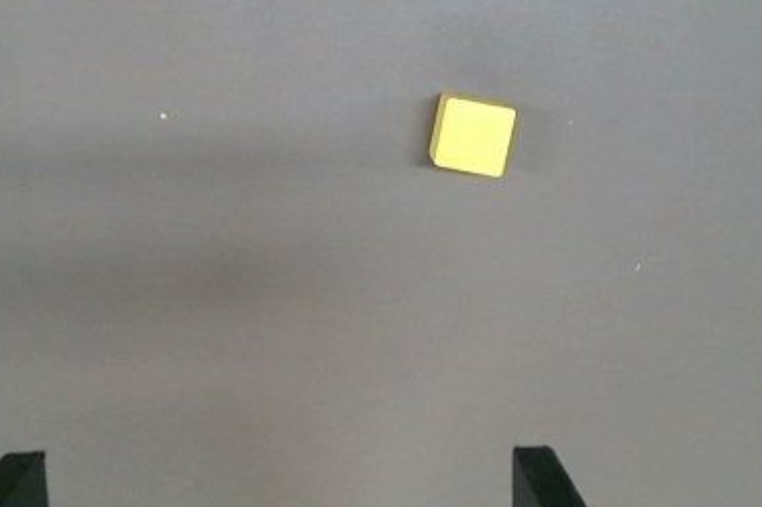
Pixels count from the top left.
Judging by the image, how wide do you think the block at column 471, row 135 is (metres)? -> 0.055 m
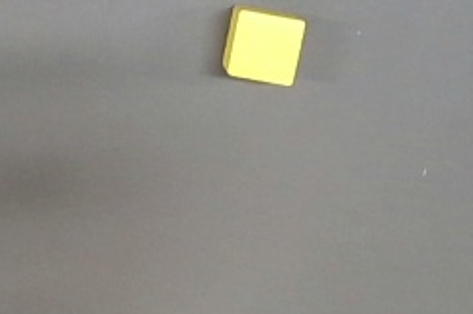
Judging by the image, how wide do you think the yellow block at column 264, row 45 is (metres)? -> 0.055 m
